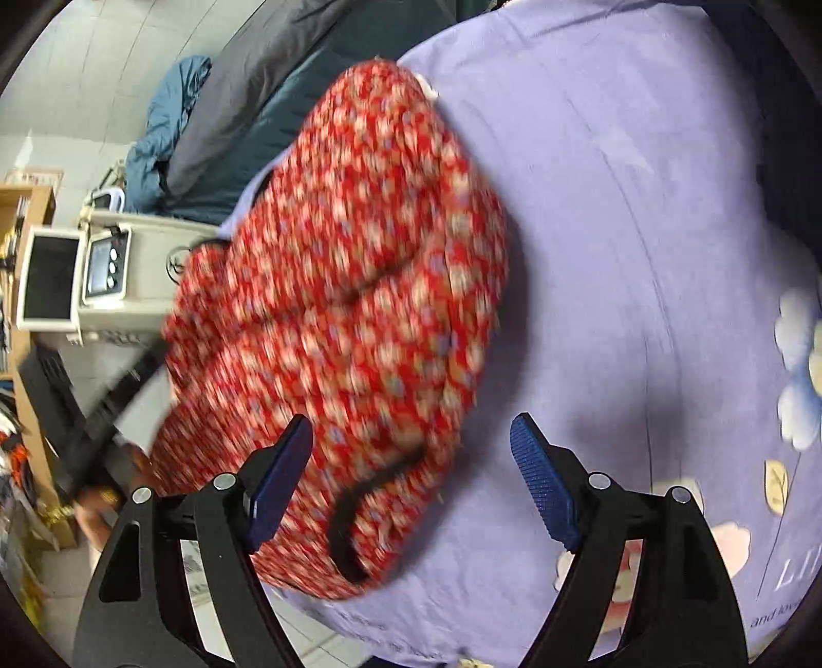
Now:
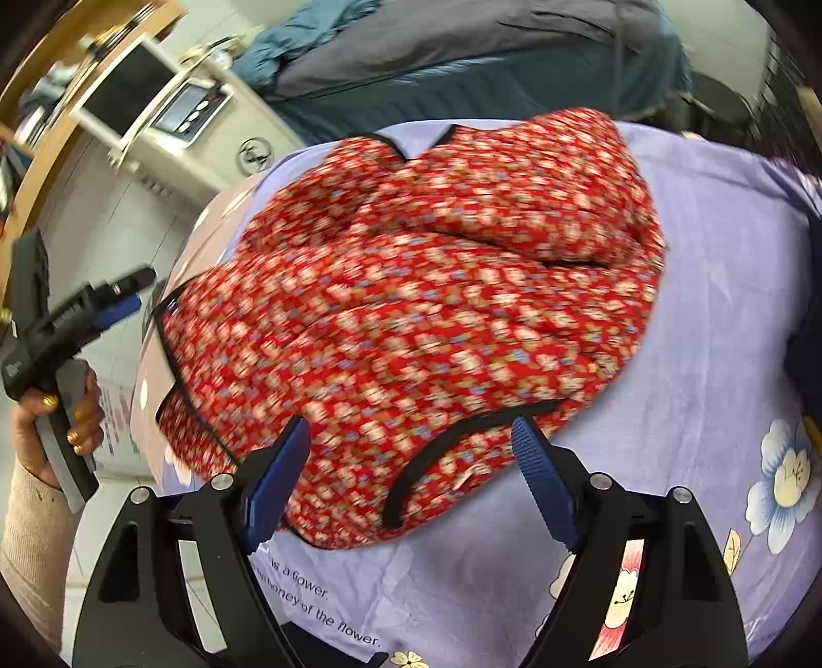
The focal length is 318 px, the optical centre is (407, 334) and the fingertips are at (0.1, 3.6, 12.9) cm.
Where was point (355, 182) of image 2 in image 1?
[204, 296]
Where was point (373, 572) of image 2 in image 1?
[405, 600]
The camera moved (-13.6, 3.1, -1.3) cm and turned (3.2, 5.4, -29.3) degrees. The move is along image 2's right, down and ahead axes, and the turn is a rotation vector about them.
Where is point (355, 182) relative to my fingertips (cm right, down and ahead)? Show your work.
In image 1: (204, 296)
Lens distortion: too large to triangulate
Depth by eye ≈ 27.6 cm
Right of the camera ≈ -5.0 cm
Down from the camera ≈ -14.5 cm
Offset = (right, down, depth) - fingertips = (-5.0, -14.5, 27.6) - (0.1, 3.6, 12.9) = (-5.1, -18.1, 14.7) cm
Between the fingers? no
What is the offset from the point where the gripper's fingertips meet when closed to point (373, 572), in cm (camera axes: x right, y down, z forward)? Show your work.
In image 1: (405, 600)
Lens distortion: too large to triangulate
Depth by eye ≈ 23.0 cm
Right of the camera ≈ -3.2 cm
Down from the camera ≈ 21.9 cm
Offset = (right, down, depth) - fingertips = (-3.2, 21.9, 23.0) - (0.1, 3.6, 12.9) = (-3.3, 18.3, 10.1) cm
Between the fingers? no
